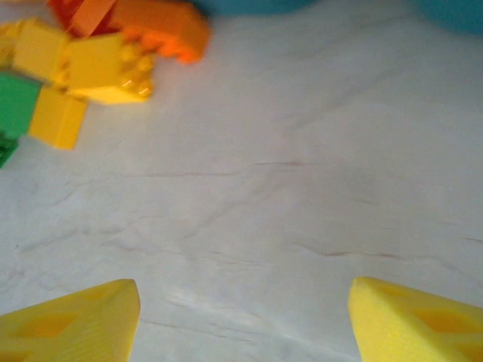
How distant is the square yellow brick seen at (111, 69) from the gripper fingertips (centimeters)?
14.8
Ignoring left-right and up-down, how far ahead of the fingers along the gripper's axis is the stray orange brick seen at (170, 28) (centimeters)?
11.0
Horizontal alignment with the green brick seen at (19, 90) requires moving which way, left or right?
left
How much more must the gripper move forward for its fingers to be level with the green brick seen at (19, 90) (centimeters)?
14.5
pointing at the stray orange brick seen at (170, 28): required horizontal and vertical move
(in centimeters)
left by 3.8, up by 7.7
